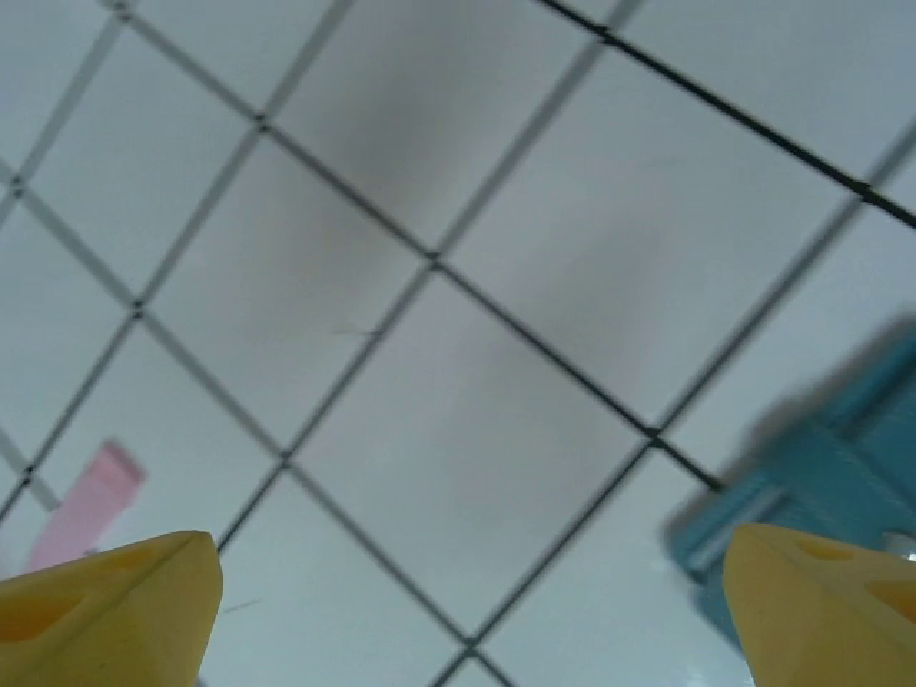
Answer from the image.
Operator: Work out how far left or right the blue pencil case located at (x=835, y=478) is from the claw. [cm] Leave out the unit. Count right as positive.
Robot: 10.5
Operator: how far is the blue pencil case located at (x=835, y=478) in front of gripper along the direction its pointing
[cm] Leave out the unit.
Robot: 5.9
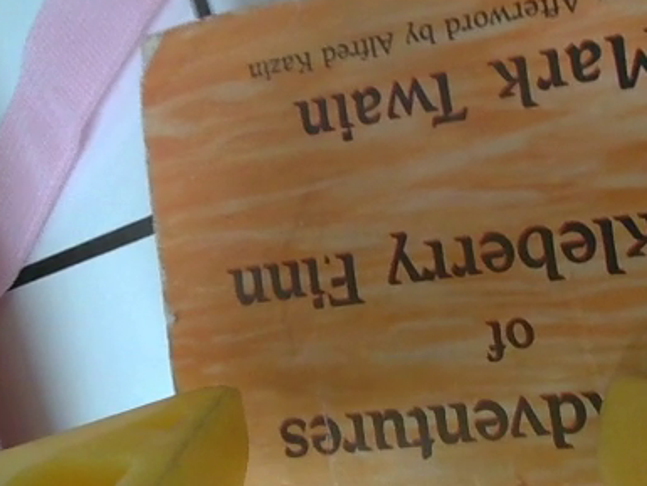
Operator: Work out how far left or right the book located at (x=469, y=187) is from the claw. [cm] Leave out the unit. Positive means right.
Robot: 0.6
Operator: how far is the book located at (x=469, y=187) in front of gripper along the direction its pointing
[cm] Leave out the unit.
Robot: 1.5
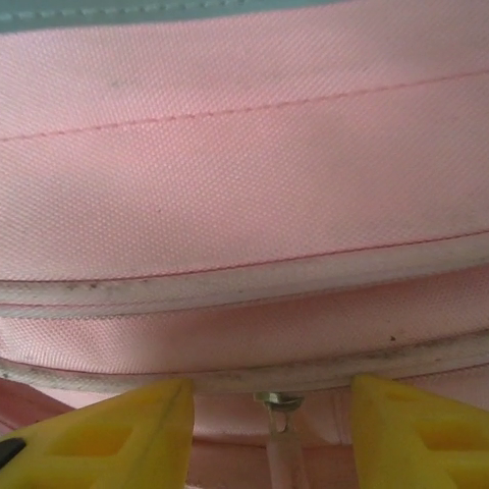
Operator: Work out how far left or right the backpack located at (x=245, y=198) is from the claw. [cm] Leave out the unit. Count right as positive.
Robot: -0.5
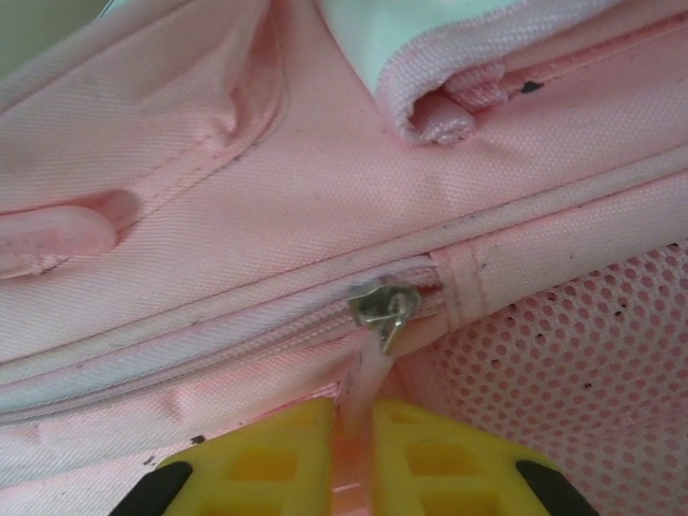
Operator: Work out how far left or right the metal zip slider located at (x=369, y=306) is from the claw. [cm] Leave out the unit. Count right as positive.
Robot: 0.3
